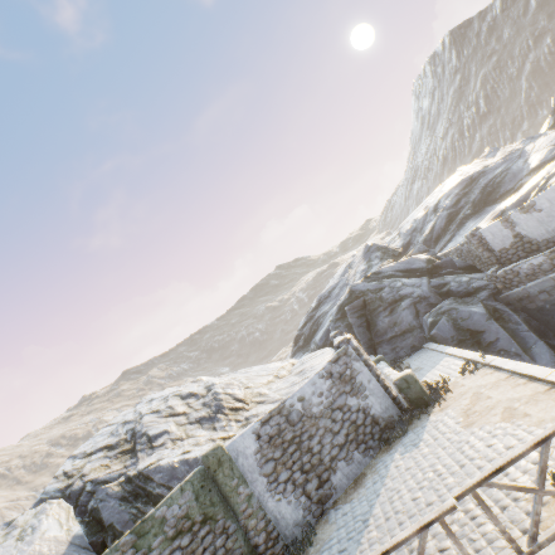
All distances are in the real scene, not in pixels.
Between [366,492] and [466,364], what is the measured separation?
5945mm

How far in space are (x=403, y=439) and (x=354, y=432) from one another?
141 centimetres

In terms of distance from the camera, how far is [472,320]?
2018 centimetres

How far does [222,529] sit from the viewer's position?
10.6 metres

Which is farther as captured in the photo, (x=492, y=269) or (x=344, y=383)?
(x=492, y=269)

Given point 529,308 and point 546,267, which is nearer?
point 546,267

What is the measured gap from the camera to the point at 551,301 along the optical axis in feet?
61.8

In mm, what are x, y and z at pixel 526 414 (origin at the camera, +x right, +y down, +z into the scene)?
(5390, 2959, 9656)

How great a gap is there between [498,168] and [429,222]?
625cm

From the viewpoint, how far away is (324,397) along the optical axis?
13286 millimetres

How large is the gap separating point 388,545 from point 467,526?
90.3 inches

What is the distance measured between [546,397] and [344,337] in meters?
6.07

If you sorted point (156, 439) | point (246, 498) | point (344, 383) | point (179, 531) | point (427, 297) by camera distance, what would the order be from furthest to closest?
point (427, 297), point (156, 439), point (344, 383), point (246, 498), point (179, 531)

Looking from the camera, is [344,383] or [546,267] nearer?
[344,383]

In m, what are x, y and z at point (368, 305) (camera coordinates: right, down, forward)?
(5.17, 1.53, 24.50)

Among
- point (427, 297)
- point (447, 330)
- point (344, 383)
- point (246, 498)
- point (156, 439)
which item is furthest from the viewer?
point (427, 297)

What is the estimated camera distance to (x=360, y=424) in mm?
13379

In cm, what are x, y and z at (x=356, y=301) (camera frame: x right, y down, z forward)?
(453, 132, 2455)

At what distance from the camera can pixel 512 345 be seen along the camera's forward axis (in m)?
19.3

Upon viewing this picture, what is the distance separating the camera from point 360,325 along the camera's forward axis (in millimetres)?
24405

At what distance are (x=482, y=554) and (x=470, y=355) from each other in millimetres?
9286

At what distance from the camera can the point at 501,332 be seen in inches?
768

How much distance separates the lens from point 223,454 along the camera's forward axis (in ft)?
36.7
